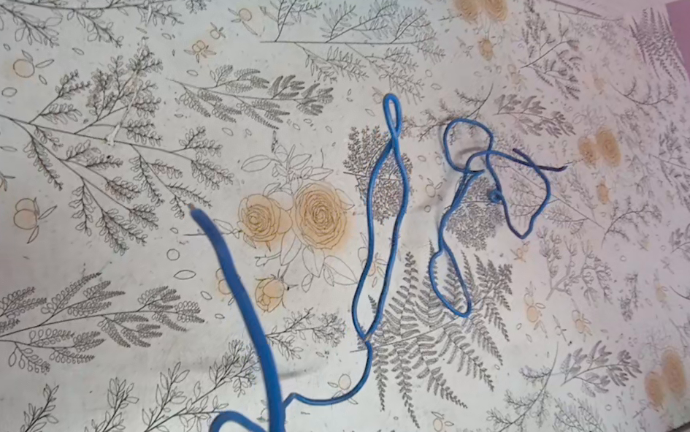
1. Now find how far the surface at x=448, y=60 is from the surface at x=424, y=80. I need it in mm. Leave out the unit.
37
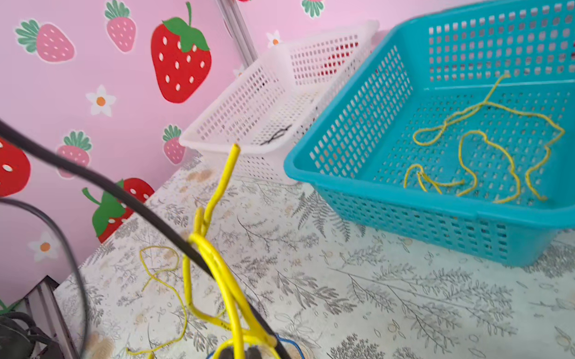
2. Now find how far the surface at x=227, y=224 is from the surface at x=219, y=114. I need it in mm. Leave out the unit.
232
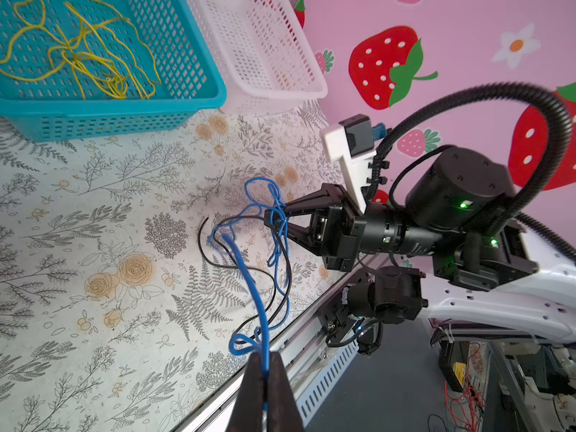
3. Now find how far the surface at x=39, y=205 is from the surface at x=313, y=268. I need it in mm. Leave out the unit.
427
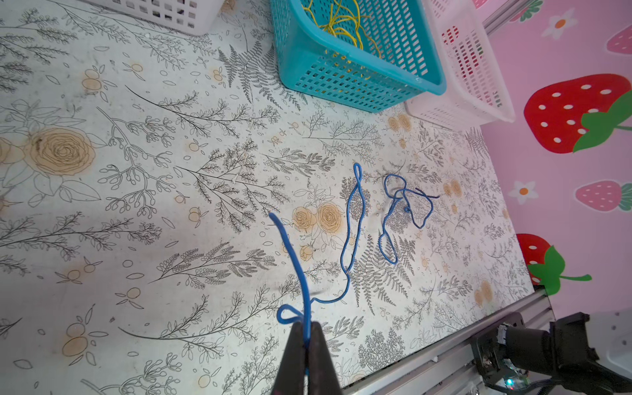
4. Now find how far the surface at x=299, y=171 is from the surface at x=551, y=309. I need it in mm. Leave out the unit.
754
